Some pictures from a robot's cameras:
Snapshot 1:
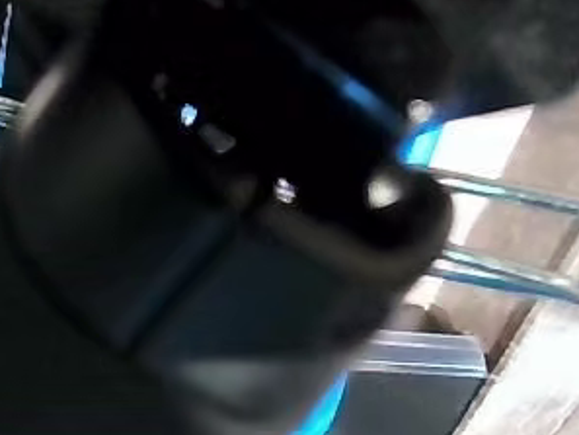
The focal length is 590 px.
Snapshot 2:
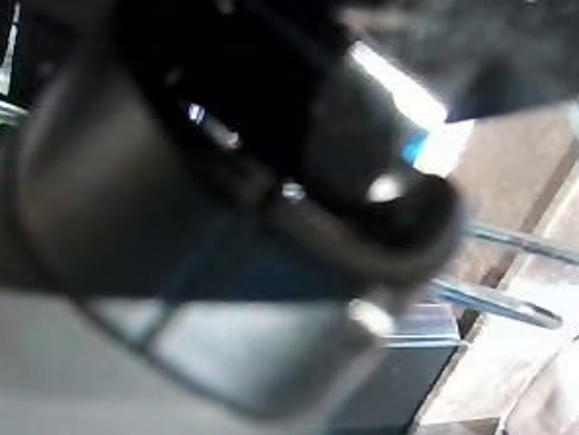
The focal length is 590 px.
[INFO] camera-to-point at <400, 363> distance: 658 mm.
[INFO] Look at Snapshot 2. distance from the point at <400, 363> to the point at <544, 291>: 166 mm.
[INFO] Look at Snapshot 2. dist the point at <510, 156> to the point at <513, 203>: 49 mm.
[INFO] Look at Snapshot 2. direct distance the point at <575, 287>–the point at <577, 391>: 148 mm.
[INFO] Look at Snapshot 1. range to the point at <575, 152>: 656 mm.
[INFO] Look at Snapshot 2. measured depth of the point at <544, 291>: 677 mm.
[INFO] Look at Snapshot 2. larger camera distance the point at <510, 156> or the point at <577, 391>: The point at <577, 391>.
